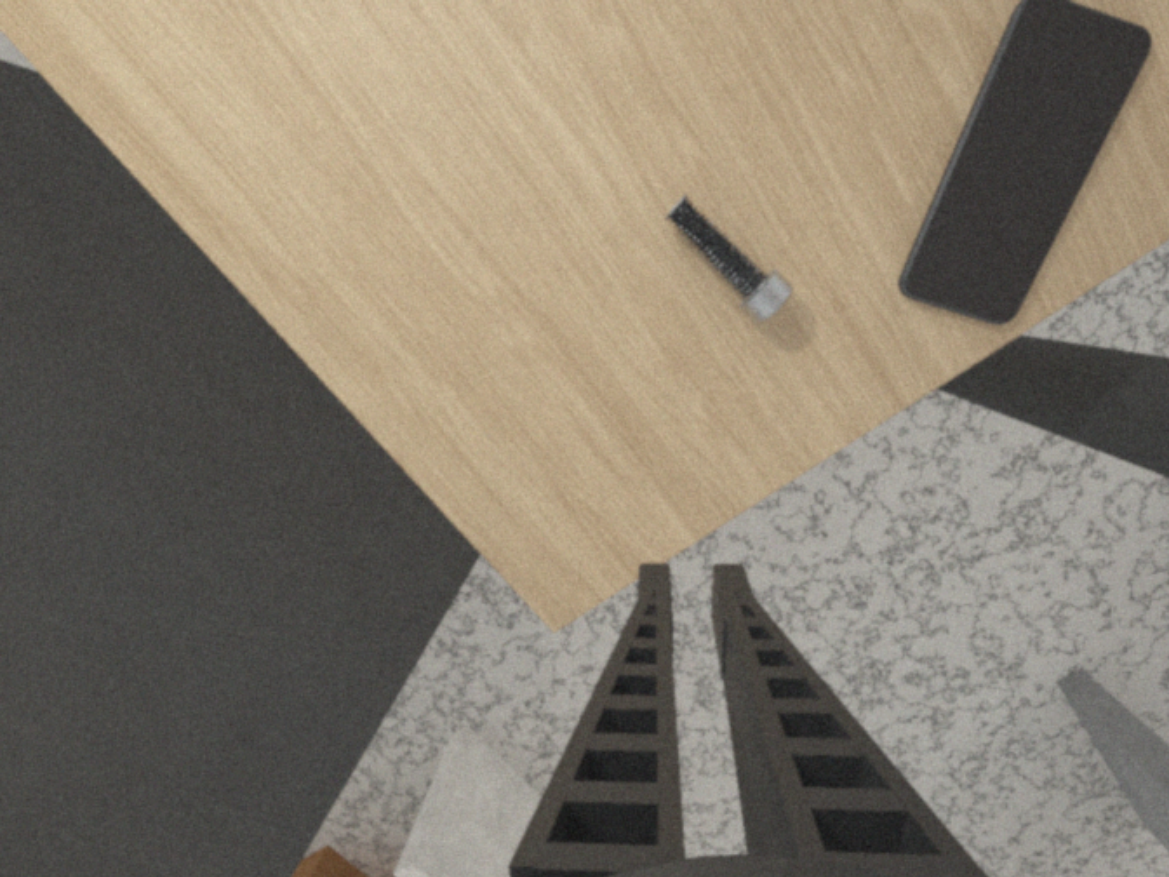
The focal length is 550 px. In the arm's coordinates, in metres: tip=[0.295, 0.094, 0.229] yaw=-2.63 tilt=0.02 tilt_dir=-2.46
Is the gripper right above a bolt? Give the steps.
Bolt: at (733, 263)
Going straight down, the gripper lands at: (662, 402)
Offset right in the picture: about 0.041 m
Offset up in the picture: about 0.088 m
Picture right, in the arm's axes = (cos(yaw), sin(yaw)) = (cos(-2.63), sin(-2.63)) = (-0.872, -0.490)
Picture up, in the arm's axes = (-sin(yaw), cos(yaw)) = (0.490, -0.872)
Move = offset right * picture right + offset up * picture up = 0.041 * (-0.872, -0.490) + 0.088 * (0.490, -0.872) = (0.007, -0.097) m
Target = tip + move = (0.295, 0.094) + (0.007, -0.097) = (0.302, -0.003) m
Distance to move = sqrt(0.007^2 + (-0.097)^2) = 0.097 m
Lined up (within 0.02 m)? 0.097 >= 0.02, so no
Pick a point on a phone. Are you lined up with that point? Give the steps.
Phone: at (1023, 157)
Going straight down, the gripper lands at: (662, 402)
Offset right in the picture: about 0.205 m
Offset up in the picture: about 0.143 m
Picture right, in the arm's axes = (cos(yaw), sin(yaw)) = (cos(-2.63), sin(-2.63)) = (-0.872, -0.490)
Picture up, in the arm's axes = (-sin(yaw), cos(yaw)) = (0.490, -0.872)
Move = offset right * picture right + offset up * picture up = 0.205 * (-0.872, -0.490) + 0.143 * (0.490, -0.872) = (-0.109, -0.225) m
Target = tip + move = (0.295, 0.094) + (-0.109, -0.225) = (0.186, -0.131) m
Distance to move = sqrt((-0.109)^2 + (-0.225)^2) = 0.250 m
Lined up (within 0.02 m)? 0.250 >= 0.02, so no
